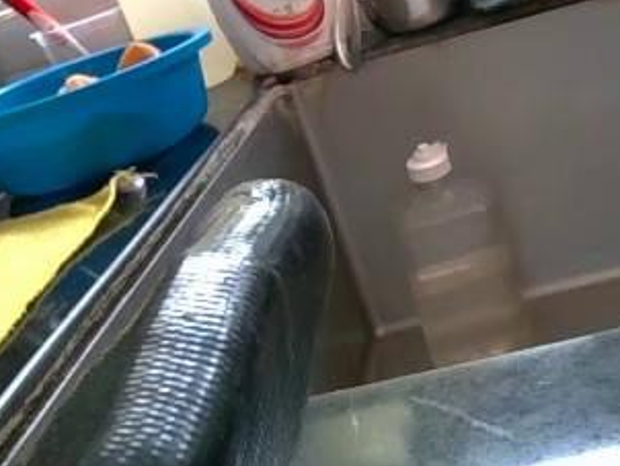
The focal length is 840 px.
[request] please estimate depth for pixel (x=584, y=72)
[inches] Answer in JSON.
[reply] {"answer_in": 22.4}
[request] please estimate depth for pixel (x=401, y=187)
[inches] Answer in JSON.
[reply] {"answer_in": 22.5}
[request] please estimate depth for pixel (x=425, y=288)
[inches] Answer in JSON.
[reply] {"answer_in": 23.1}
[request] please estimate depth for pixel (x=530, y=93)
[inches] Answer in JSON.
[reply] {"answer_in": 22.9}
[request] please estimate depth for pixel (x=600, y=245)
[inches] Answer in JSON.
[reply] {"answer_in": 24.7}
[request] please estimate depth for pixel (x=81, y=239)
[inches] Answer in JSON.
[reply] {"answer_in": 15.5}
